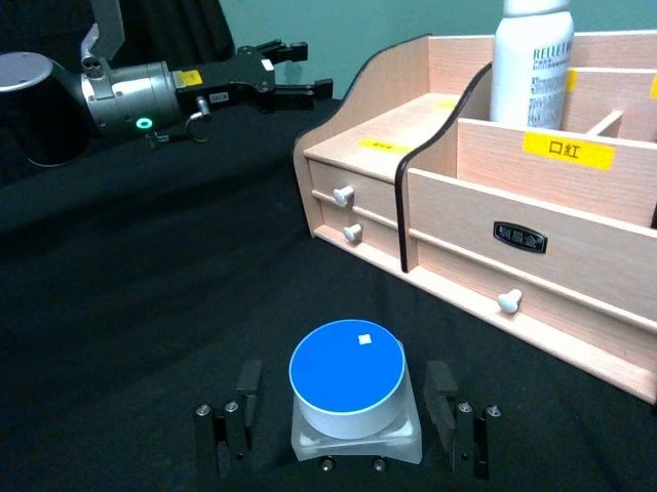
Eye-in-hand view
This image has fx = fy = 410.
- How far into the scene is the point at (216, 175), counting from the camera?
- 54.9 centimeters
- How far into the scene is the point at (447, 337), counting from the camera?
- 25.8 centimeters
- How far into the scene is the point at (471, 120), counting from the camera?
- 27.7 centimeters
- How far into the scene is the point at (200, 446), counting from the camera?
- 12.6 centimeters
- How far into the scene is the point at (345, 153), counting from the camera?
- 32.2 centimeters
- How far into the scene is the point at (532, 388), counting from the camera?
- 22.0 centimeters
